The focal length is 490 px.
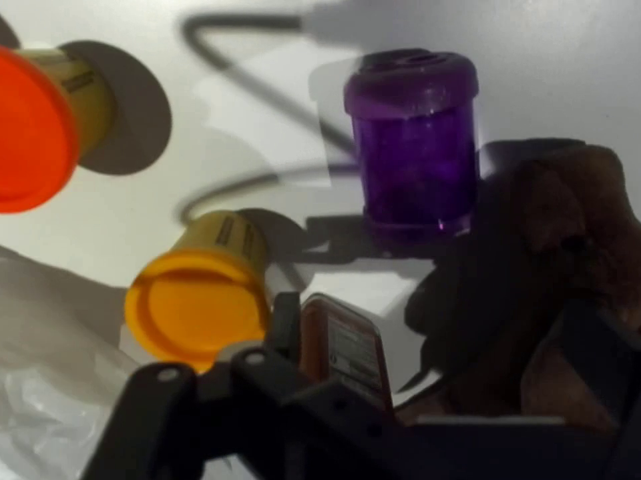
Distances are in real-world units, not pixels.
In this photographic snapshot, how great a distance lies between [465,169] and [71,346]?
175mm

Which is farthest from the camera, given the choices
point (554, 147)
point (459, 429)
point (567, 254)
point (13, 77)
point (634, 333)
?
point (554, 147)

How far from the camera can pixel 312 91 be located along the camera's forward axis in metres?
0.192

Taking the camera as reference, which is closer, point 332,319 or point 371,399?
point 371,399

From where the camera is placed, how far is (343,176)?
208 millimetres

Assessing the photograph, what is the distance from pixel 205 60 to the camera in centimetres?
18.8

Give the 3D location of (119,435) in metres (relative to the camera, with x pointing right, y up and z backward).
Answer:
(-0.036, -0.035, -0.090)

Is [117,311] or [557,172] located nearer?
[557,172]

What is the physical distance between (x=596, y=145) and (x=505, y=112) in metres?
0.043

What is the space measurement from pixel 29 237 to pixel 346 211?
0.141m

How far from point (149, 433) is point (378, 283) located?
0.156m

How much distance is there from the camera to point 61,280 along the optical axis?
0.235 meters

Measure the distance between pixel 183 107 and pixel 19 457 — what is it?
138 mm

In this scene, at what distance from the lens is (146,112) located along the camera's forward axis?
19.7cm

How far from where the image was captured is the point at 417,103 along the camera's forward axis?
14.8 cm

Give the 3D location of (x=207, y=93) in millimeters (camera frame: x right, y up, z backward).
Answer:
(-44, 57, -193)

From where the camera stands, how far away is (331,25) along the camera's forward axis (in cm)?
18.1

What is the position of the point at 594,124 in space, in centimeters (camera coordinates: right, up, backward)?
(11.2, 4.7, -19.5)

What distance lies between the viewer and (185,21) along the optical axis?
181 mm

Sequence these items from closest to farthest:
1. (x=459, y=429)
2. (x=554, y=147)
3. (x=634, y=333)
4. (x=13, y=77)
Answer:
(x=459, y=429) → (x=634, y=333) → (x=13, y=77) → (x=554, y=147)

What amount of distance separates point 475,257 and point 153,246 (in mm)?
148

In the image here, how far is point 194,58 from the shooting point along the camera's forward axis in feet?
0.615
